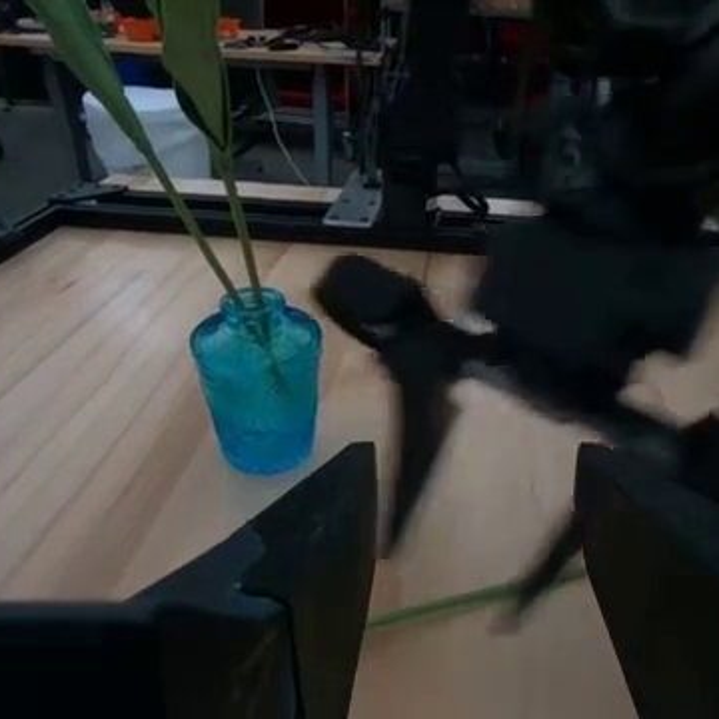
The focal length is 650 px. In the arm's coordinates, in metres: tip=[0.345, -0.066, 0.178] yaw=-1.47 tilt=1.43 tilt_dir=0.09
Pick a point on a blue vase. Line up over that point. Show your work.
Blue vase: pixel (258, 380)
Going straight down, the gripper lands: below the picture
Gap right in the picture: about -0.088 m
Gap up in the picture: about 0.199 m
Picture right, in the arm's axes = (cos(yaw), sin(yaw)) = (cos(-1.47), sin(-1.47)) = (0.101, -0.995)
Picture up, in the arm's axes = (-sin(yaw), cos(yaw)) = (0.995, 0.101)
Move = gap right * picture right + gap up * picture up = -0.088 * (0.101, -0.995) + 0.199 * (0.995, 0.101) = (0.189, 0.108) m
Goal = tip + move = (0.345, -0.066) + (0.189, 0.108) = (0.534, 0.042) m
Distance to move = sqrt(0.189^2 + 0.108^2) = 0.218 m
Lined up before moving (within 0.02 m)? 0.218 >= 0.02, so no
